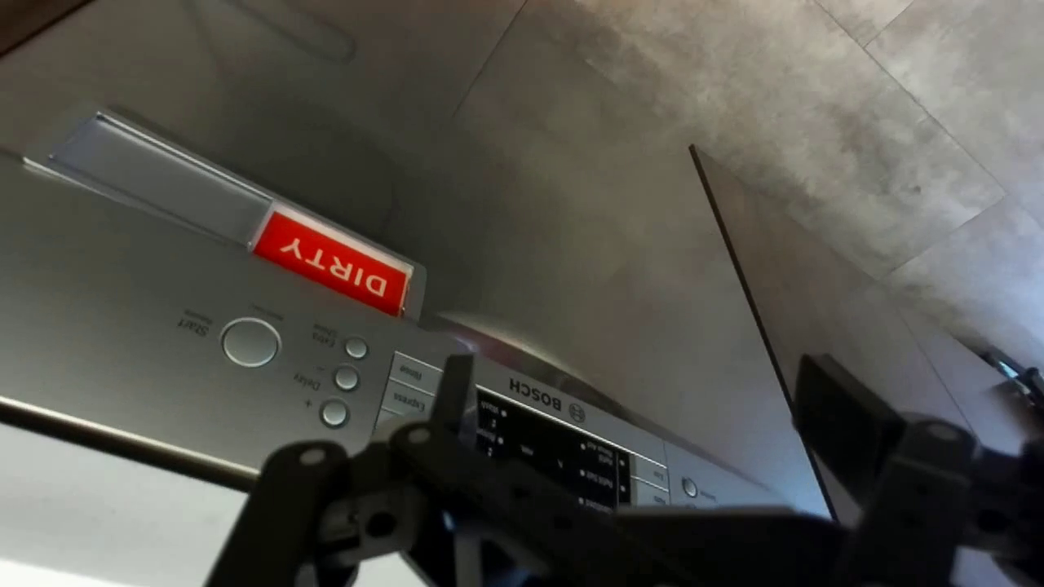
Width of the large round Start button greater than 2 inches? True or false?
False

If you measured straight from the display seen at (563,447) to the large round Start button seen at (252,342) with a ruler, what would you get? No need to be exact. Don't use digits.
Six inches

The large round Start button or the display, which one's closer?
The large round Start button

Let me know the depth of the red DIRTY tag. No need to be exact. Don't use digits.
Twelve inches

